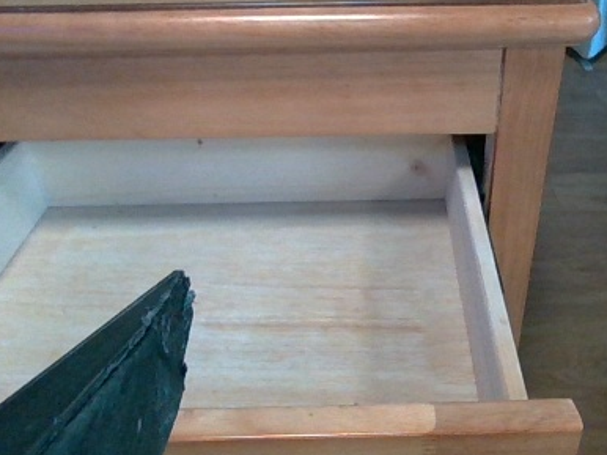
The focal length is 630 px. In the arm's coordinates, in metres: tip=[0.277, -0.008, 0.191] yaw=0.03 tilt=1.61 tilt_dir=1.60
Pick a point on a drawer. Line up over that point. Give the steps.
Drawer: at (274, 298)
Going straight down, the gripper lands: below the image
Error right in the image ~ -0.091 m
Error up in the image ~ 0.259 m
Image right, in the arm's axes = (cos(yaw), sin(yaw)) = (cos(0.03), sin(0.03)) = (1.000, 0.030)
Image up, in the arm's axes = (-sin(yaw), cos(yaw)) = (-0.030, 1.000)
Move = error right * image right + error up * image up = -0.091 * (1.000, 0.030) + 0.259 * (-0.030, 1.000) = (-0.099, 0.256) m
Goal = tip + move = (0.277, -0.008) + (-0.099, 0.256) = (0.178, 0.248) m
Distance to move = sqrt((-0.099)**2 + 0.256**2) = 0.274 m
Lined up to begin with (within 0.02 m)? 0.274 >= 0.02, so no
